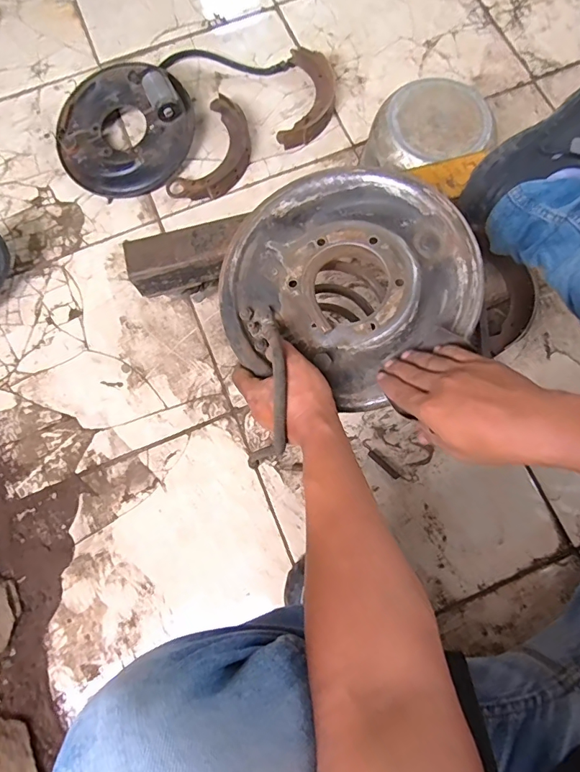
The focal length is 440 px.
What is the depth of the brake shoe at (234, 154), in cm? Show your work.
Edge pixels: (228, 98), (174, 199)
Real size across the line of sight ≈ 22.1 cm
Size in pixels = sqrt((228 - 174)^2 + (199 - 98)^2) = 115 px
Depth = focal length * real size / size in pixels = 440 * 22.1 / 115 = 84.6 cm
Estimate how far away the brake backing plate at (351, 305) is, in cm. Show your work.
Edge pixels: (218, 290), (484, 290)
Real size across the line of sight ≈ 28.3 cm
Size in pixels = 484 - 218 = 266 px
Depth = focal length * real size / size in pixels = 440 * 28.3 / 266 = 46.8 cm
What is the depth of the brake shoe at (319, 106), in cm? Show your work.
Edge pixels: (306, 48), (287, 150)
Real size across the line of sight ≈ 20.4 cm
Size in pixels = sqrt((306 - 287)^2 + (150 - 48)^2) = 104 px
Depth = focal length * real size / size in pixels = 440 * 20.4 / 104 = 86.3 cm
